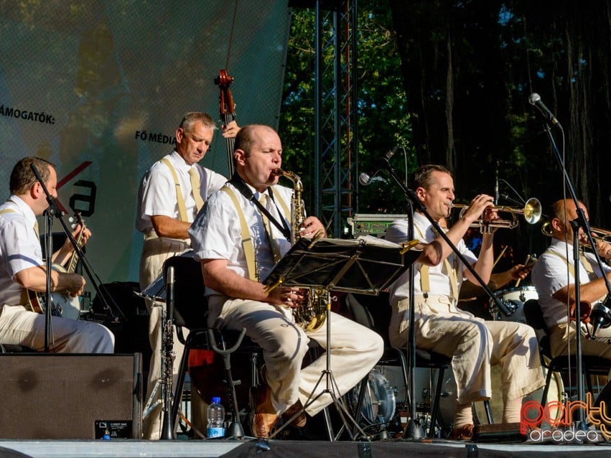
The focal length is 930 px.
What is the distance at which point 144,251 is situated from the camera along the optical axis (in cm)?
604

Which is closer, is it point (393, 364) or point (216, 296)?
point (216, 296)

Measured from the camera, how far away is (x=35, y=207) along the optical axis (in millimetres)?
5547

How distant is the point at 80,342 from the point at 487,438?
2308 mm

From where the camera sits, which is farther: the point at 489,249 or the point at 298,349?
the point at 489,249

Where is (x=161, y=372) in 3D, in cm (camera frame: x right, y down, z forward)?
(-74, 73, 473)

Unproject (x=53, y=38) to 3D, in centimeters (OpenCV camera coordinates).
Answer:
(-223, -169, 818)

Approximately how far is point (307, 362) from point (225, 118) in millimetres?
1831

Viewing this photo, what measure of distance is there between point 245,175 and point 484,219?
1.71m

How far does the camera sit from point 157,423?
5.39 metres

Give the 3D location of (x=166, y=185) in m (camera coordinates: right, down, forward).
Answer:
(-0.91, -0.28, 6.04)

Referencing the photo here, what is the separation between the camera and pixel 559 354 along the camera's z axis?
6342 mm

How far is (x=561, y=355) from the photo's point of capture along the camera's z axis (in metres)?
6.26

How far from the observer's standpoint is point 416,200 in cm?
513

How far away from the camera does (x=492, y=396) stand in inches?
278

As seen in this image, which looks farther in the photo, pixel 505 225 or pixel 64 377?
pixel 505 225

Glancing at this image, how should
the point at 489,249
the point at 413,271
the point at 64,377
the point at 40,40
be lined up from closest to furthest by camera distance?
the point at 64,377 < the point at 413,271 < the point at 489,249 < the point at 40,40

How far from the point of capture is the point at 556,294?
254 inches

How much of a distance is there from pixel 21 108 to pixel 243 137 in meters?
3.52

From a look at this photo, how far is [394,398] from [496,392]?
938 millimetres

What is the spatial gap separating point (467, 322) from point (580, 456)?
2.06 meters

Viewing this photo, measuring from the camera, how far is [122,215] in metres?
8.46

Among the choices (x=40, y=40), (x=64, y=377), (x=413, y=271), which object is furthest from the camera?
(x=40, y=40)
